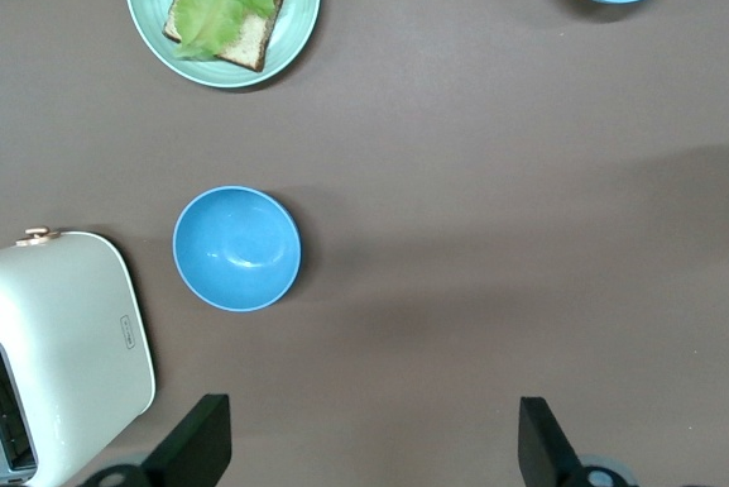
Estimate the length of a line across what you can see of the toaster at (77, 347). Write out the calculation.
Actual span ~ 24.5 cm
Edges: (77, 232), (77, 472)
Apparent span = 472 - 232 = 240 px
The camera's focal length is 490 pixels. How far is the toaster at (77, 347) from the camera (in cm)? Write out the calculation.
Depth = focal length * actual span / apparent span = 490 * 24.5 / 240 = 50.0 cm
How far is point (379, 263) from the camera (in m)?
0.563
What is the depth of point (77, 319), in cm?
47.3
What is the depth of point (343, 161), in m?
0.543
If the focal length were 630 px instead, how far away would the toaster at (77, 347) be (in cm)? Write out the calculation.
Depth = focal length * actual span / apparent span = 630 * 24.5 / 240 = 64.3 cm
